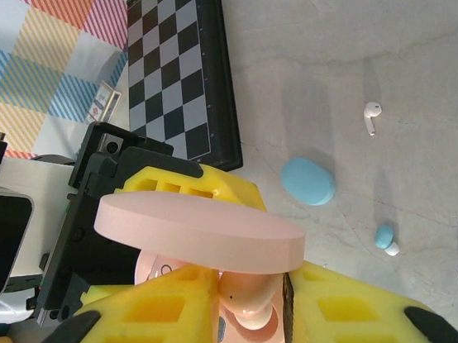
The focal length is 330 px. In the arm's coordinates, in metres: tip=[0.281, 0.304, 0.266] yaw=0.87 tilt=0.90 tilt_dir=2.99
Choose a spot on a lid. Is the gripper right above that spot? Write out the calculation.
Lid: at (200, 231)
Where the gripper would land: (251, 275)
Offset right in the image ~ 0.005 m (measured parallel to the ground, though from here the point appears left of the landing spot)
Offset up in the image ~ 0.012 m
Image right, in the arm's axes = (cos(yaw), sin(yaw)) = (cos(0.87), sin(0.87)) = (0.645, 0.764)
Image up, in the arm's axes = (-sin(yaw), cos(yaw)) = (-0.764, 0.645)
Move = offset right * image right + offset up * image up = 0.005 * (0.645, 0.764) + 0.012 * (-0.764, 0.645) = (-0.006, 0.012) m
New position = tip + move = (0.281, 0.304) + (-0.006, 0.012) = (0.275, 0.316) m
Distance to move = sqrt((-0.006)**2 + 0.012**2) = 0.013 m
Lined up (within 0.02 m)? 0.013 < 0.02, so yes
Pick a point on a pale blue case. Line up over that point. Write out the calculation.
Pale blue case: at (308, 181)
Where the gripper would land: (251, 275)
Offset right in the image ~ -0.077 m (measured parallel to the ground, though from here the point appears right of the landing spot)
Offset up in the image ~ 0.070 m
Image right, in the arm's axes = (cos(yaw), sin(yaw)) = (cos(0.87), sin(0.87)) = (0.645, 0.764)
Image up, in the arm's axes = (-sin(yaw), cos(yaw)) = (-0.764, 0.645)
Move = offset right * image right + offset up * image up = -0.077 * (0.645, 0.764) + 0.070 * (-0.764, 0.645) = (-0.103, -0.014) m
New position = tip + move = (0.281, 0.304) + (-0.103, -0.014) = (0.178, 0.290) m
Distance to move = sqrt((-0.103)**2 + (-0.014)**2) = 0.104 m
Lined up already (within 0.02 m)? 0.104 >= 0.02, so no
